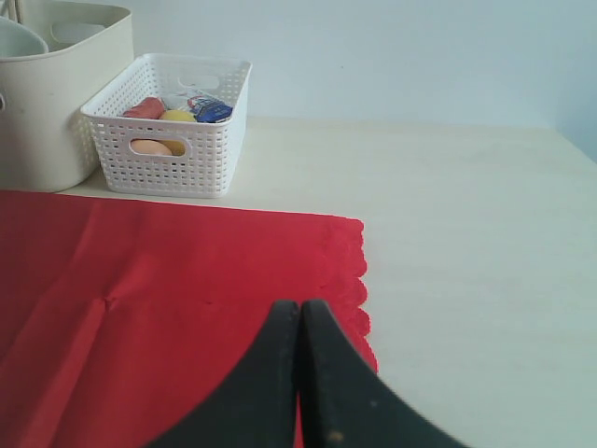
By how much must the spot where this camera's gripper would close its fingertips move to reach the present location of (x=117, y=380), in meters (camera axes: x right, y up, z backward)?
(-0.116, -0.078, -0.177)

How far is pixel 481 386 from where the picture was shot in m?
0.316

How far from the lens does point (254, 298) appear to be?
0.361 metres

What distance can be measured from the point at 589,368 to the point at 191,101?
19.31 inches

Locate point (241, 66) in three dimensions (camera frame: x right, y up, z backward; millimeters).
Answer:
(-73, 184, -610)

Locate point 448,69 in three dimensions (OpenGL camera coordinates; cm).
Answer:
(21.1, 18.9, -64.3)

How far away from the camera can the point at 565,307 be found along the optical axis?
38.6 centimetres

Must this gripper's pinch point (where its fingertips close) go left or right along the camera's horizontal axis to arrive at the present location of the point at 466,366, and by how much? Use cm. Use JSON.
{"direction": "right", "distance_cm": 12.0}

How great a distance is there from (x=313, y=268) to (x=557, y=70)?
49.0 cm

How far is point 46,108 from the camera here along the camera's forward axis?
1.404 feet

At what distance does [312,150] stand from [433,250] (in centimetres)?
22.5

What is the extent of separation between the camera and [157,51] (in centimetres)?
63.3

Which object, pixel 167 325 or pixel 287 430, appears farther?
pixel 167 325

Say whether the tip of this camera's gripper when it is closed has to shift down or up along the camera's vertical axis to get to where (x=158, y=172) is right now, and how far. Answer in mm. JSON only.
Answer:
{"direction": "up", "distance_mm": 68}

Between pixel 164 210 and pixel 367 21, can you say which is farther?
pixel 367 21

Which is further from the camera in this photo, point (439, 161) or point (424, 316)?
point (439, 161)

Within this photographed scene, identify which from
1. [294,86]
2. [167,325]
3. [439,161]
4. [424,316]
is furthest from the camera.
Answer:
[294,86]

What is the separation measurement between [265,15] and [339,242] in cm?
34.5

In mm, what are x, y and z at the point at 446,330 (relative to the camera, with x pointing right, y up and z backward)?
(115, -96, -356)

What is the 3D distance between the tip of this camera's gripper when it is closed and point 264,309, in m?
0.238

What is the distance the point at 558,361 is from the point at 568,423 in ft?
0.169

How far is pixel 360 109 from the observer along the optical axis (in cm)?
68.0

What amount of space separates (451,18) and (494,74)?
10.6 centimetres

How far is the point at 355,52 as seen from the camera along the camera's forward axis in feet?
2.066

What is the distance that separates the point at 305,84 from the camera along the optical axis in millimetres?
658

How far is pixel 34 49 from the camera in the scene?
0.512m

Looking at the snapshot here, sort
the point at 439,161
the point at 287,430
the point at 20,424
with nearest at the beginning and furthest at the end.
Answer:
the point at 287,430
the point at 20,424
the point at 439,161
